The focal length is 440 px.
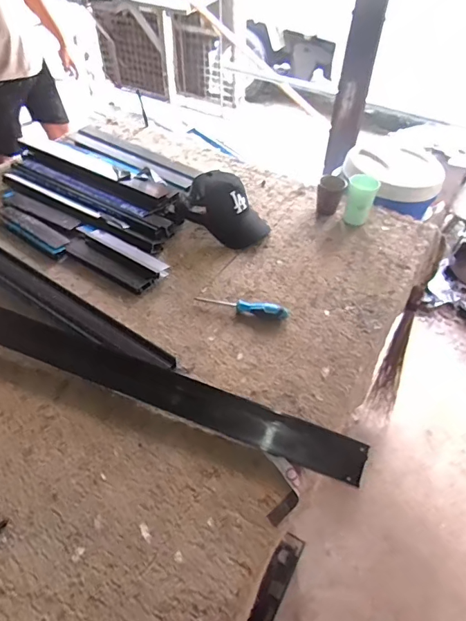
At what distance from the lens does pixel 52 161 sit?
1290 mm

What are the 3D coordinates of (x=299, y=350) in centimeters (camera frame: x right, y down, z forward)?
(13.5, 8.2, 89.6)

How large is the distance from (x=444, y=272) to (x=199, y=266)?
5.892ft

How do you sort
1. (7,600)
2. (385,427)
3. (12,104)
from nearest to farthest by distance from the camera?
1. (7,600)
2. (385,427)
3. (12,104)

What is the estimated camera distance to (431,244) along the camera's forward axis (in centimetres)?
117.8

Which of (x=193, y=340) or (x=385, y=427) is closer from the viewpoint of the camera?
(x=193, y=340)

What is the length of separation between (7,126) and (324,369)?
1.872 meters

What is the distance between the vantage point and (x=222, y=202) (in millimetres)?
1107

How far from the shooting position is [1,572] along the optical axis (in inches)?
23.50

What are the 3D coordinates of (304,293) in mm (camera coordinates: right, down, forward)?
(164, -40, 1006)

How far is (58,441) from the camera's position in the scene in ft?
2.405

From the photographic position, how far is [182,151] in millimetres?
1440

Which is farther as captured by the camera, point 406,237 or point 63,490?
point 406,237

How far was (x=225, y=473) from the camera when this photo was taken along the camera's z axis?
27.81 inches

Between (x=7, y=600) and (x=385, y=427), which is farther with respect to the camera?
(x=385, y=427)

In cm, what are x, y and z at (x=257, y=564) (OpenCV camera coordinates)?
(3.5, 36.6, 63.0)

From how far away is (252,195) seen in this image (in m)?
1.280

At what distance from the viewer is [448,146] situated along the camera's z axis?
2.295 meters

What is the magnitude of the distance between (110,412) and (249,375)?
10.36 inches

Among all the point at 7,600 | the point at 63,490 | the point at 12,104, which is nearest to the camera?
the point at 7,600

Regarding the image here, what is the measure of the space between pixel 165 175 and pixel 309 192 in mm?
421

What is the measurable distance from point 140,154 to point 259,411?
0.936 m

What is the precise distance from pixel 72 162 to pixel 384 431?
4.602 feet
